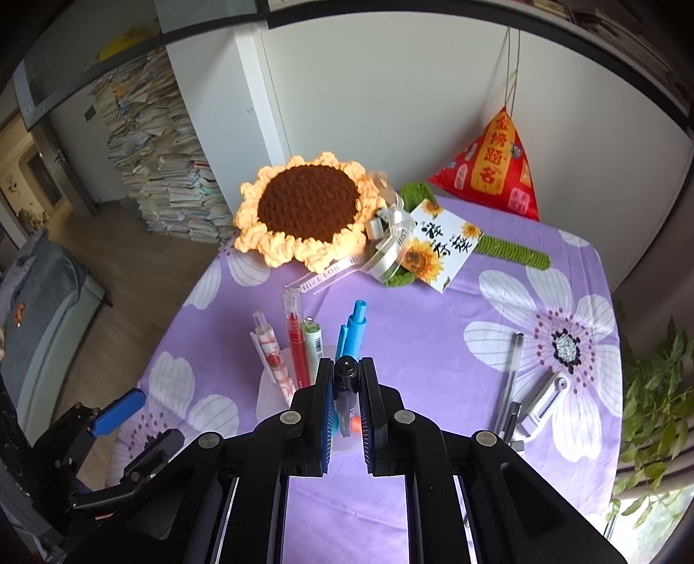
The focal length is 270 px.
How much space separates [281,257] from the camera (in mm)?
292

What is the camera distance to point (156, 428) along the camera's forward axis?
0.736 feet

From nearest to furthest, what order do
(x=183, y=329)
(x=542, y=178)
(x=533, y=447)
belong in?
(x=533, y=447)
(x=183, y=329)
(x=542, y=178)

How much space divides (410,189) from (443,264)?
0.135 m

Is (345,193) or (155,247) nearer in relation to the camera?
(345,193)

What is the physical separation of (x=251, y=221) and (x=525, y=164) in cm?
45.6

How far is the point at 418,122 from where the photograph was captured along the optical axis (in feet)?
1.510

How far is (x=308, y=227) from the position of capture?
0.298 m

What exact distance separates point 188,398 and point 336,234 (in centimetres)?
25.5

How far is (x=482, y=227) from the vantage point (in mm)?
333

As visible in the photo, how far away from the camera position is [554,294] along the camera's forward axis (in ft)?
0.870

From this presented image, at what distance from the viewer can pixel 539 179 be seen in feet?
1.440

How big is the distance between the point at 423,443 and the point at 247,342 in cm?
25.1

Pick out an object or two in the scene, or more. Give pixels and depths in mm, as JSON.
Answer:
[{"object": "black marker pen", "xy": [346, 381], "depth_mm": 114}, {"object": "white clip", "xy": [541, 399], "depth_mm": 192}]

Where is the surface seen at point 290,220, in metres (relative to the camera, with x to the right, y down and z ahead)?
(-0.062, -0.088, 0.297)

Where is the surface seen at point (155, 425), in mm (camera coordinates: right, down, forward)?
(-219, 149, 227)

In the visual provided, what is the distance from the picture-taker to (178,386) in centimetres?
25.4

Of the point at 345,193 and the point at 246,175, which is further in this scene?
the point at 246,175
